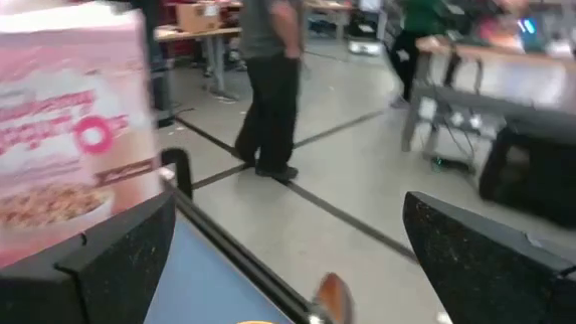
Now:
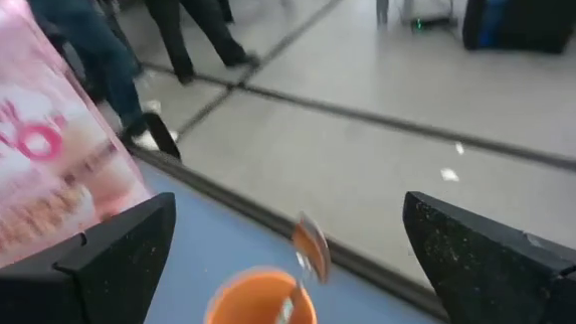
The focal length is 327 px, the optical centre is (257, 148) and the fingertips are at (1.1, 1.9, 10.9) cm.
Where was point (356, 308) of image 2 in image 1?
out of view
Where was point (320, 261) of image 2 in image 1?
[339, 314]
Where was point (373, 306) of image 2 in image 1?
out of view
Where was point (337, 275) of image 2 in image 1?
out of view
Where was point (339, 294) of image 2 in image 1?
out of view
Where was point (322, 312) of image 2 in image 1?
out of view
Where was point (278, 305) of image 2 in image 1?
out of view
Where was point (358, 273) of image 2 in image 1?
out of view
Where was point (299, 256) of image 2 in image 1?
[312, 318]
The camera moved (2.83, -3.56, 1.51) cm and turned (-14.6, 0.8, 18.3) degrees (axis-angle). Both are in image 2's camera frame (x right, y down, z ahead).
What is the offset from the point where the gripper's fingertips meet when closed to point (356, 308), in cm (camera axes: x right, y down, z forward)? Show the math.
Same point in image 1: out of view, so can't triangulate
Estimated depth ≈ 30.5 cm
Right of the camera ≈ 9.4 cm
Down from the camera ≈ 15.0 cm
Offset = (right, down, depth) − fingertips = (9.4, 15.0, 30.5) − (1.1, 1.9, 10.9) = (8.3, 13.1, 19.6) cm
If I closed now, would that point be between the fingertips? no
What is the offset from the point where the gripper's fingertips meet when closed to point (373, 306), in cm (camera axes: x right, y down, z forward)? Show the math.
Same point in image 1: out of view, so can't triangulate
Estimated depth ≈ 30.2 cm
Right of the camera ≈ 10.9 cm
Down from the camera ≈ 14.7 cm
Offset = (right, down, depth) − fingertips = (10.9, 14.7, 30.2) − (1.1, 1.9, 10.9) = (9.8, 12.8, 19.3) cm
If I closed now, would that point be between the fingertips? no
